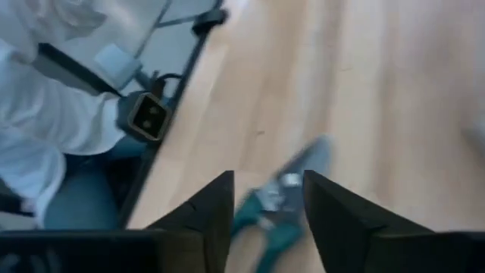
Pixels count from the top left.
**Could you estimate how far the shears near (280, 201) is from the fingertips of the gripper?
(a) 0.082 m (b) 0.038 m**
a

